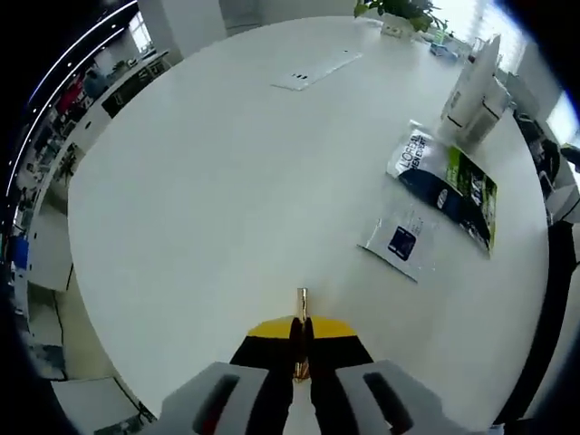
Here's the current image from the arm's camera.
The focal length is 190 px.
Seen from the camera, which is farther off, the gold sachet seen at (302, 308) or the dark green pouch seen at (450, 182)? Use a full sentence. In terms of distance to the camera, between the gold sachet seen at (302, 308) and the dark green pouch seen at (450, 182) the larger belongs to the dark green pouch.
